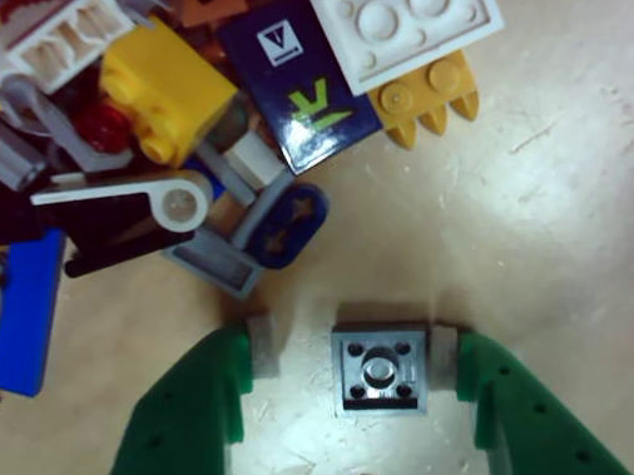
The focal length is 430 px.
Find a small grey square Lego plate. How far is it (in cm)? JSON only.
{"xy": [377, 360], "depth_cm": 12.8}
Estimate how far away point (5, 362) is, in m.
0.111
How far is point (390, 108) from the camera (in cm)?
10.2
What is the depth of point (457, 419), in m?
0.139
